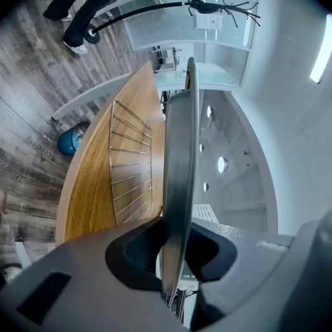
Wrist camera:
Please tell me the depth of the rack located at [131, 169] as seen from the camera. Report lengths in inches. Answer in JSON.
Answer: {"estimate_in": 9.3}
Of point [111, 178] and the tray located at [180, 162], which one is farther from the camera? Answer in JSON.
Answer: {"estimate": "point [111, 178]"}
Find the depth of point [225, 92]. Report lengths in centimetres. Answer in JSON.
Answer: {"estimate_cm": 212.2}
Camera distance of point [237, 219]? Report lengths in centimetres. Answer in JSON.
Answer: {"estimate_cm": 324.5}
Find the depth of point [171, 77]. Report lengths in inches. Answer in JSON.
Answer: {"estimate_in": 81.4}
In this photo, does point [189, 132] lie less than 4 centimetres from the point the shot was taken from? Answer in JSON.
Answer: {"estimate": false}
